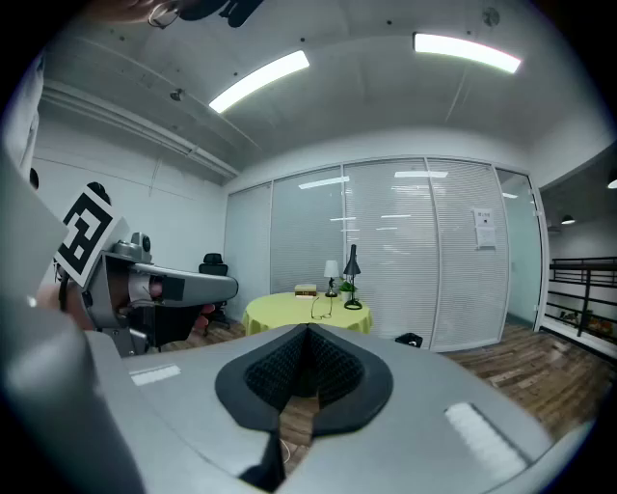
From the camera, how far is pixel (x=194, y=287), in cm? 11.8 cm.
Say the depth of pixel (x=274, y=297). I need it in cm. 138.9 cm.
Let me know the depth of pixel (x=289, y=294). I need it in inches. 60.4 in.
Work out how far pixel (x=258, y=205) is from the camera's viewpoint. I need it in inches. 89.6 in.
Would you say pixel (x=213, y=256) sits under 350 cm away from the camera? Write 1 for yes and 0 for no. 1
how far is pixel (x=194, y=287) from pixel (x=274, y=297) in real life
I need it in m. 1.365 m.
